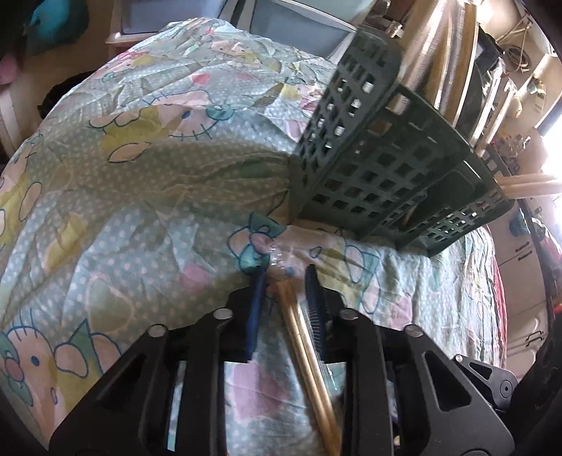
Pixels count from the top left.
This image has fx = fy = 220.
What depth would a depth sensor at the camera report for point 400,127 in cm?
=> 7.7 centimeters.
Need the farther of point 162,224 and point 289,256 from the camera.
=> Point 289,256.
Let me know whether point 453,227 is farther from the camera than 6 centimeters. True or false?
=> True.
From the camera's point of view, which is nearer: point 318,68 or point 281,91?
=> Point 281,91.
